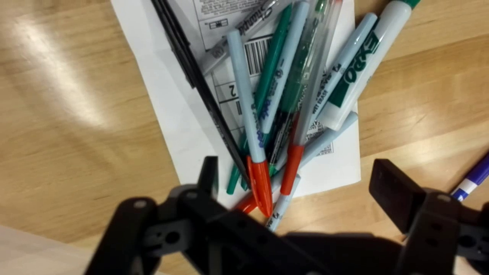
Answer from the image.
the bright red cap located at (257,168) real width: 0.015 metres
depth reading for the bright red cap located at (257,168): 0.205 metres
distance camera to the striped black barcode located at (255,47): 0.191 metres
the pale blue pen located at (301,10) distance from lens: 0.177 metres
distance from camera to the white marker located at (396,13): 0.187 metres
